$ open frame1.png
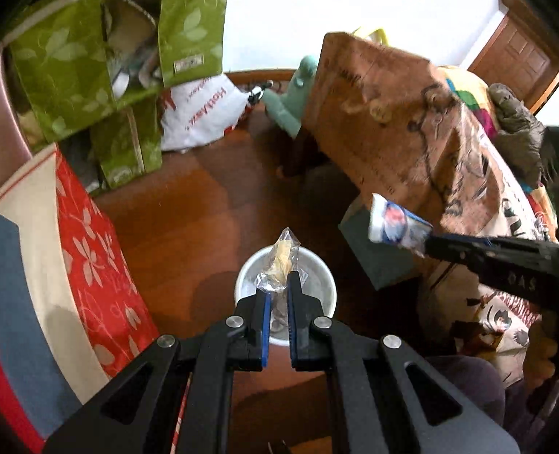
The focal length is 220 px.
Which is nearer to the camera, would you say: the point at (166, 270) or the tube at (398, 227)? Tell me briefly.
The tube at (398, 227) is nearer.
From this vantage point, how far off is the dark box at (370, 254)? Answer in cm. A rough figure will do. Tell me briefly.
Close to 61 cm.
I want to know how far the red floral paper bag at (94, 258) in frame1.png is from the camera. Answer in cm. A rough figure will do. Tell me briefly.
It's roughly 26 cm from the lens.
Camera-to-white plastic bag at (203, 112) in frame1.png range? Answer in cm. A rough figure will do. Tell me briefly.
It's about 58 cm away.
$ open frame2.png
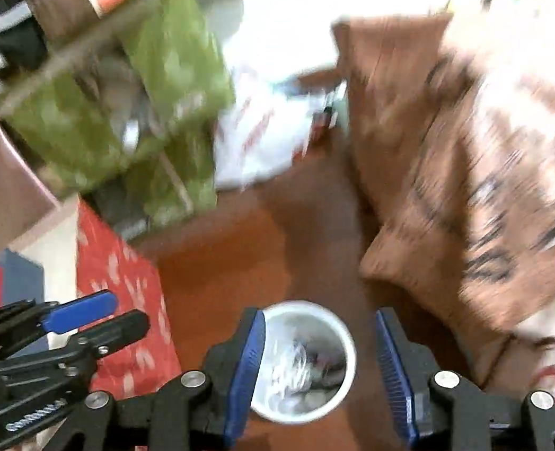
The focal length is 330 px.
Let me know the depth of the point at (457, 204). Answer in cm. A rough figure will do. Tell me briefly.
Around 26 cm.
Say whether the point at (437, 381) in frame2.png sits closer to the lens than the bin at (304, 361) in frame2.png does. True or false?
true
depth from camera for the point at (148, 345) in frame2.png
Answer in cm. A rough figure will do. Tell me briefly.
Looks like 58 cm.
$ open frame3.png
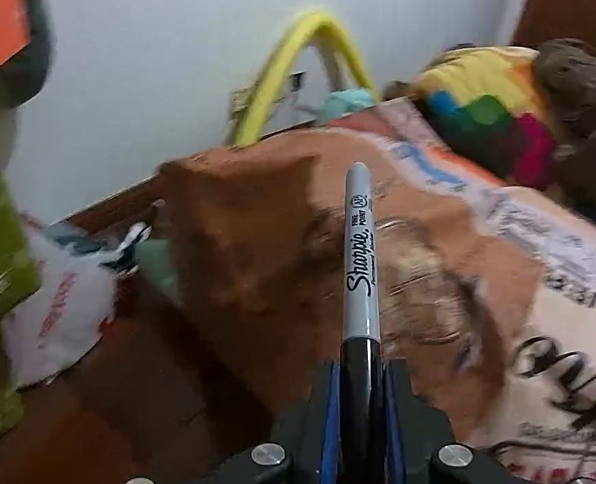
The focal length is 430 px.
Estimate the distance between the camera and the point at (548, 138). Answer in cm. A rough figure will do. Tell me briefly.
It's 72 cm away.
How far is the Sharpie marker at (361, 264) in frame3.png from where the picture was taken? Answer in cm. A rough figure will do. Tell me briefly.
14 cm, roughly.
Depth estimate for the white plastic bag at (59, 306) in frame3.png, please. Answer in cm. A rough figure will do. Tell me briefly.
72 cm.
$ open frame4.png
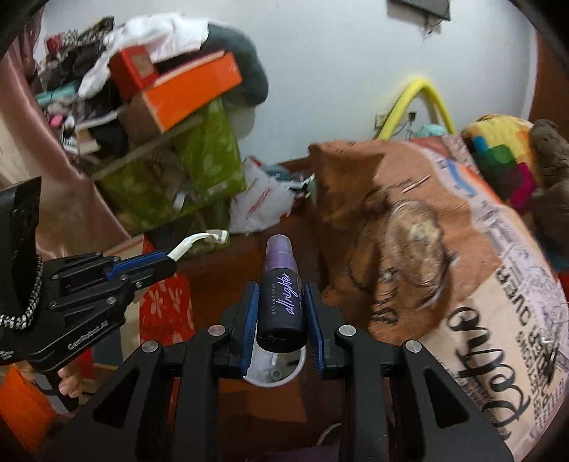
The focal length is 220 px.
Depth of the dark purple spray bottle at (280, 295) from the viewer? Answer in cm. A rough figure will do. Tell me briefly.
Maybe 11 cm.
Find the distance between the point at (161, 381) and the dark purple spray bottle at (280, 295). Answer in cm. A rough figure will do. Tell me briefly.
roughly 7 cm
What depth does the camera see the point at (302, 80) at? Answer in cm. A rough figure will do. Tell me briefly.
79 cm.
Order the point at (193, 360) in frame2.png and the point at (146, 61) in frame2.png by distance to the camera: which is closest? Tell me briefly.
Closer: the point at (146, 61) in frame2.png
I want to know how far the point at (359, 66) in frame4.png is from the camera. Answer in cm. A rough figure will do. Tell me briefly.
Roughly 76 cm from the viewpoint.
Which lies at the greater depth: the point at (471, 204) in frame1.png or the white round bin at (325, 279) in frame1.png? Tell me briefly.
The white round bin at (325, 279) in frame1.png.
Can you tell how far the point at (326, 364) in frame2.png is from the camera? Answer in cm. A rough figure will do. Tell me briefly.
Somewhere near 59 cm.
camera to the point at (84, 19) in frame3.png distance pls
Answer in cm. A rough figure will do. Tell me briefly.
Roughly 76 cm from the viewpoint.
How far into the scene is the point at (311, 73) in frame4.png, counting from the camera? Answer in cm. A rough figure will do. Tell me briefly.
About 77 cm from the camera.
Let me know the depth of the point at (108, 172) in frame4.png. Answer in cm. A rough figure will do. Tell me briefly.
43 cm from the camera.
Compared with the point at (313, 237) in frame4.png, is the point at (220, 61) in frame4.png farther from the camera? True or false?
false
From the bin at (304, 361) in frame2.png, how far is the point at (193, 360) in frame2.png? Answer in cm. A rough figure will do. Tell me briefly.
Best guess: 25 cm.
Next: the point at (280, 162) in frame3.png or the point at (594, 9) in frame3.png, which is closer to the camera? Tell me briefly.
the point at (280, 162) in frame3.png
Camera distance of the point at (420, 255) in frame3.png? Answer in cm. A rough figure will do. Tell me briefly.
The depth is 40 cm.
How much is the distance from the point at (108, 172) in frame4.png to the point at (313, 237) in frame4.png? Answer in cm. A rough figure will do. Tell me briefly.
I get 77 cm.
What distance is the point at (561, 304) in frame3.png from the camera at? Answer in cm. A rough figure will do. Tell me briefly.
Estimated at 40 cm.
